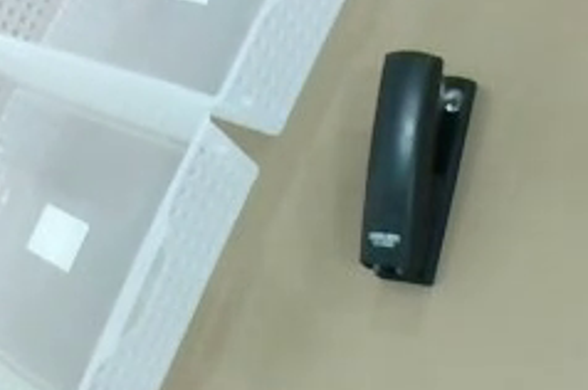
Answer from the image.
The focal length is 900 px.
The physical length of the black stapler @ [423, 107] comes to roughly 5 in.
